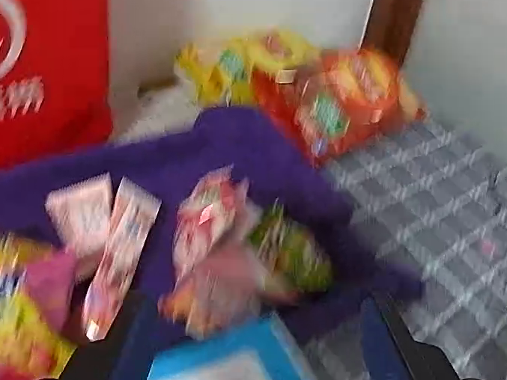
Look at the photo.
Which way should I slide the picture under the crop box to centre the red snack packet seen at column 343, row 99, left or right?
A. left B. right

A

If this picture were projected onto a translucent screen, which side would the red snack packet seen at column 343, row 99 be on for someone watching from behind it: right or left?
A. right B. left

B

